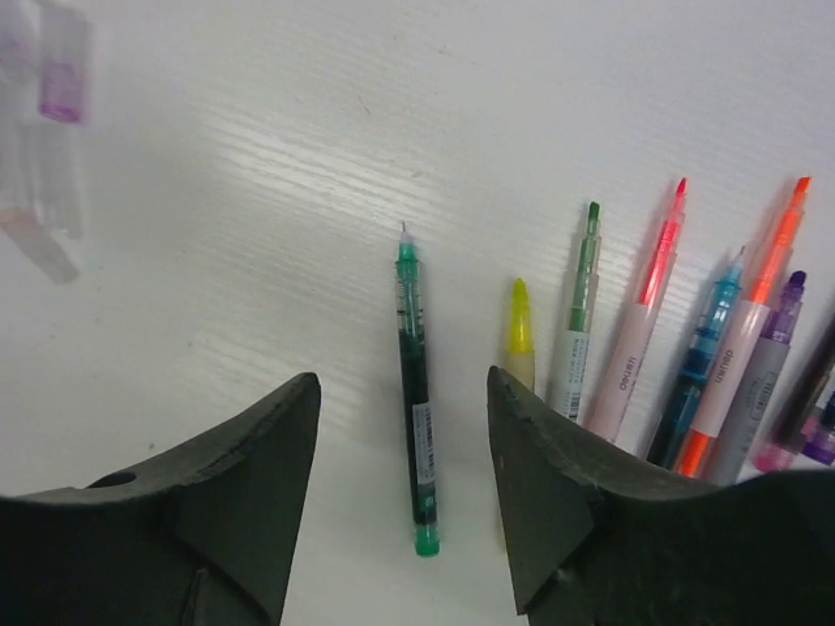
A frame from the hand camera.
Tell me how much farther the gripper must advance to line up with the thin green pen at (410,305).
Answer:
1.6 inches.
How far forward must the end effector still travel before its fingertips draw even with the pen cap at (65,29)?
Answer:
4.9 inches.
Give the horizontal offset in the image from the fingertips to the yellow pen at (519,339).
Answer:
Right by 1.6 inches.
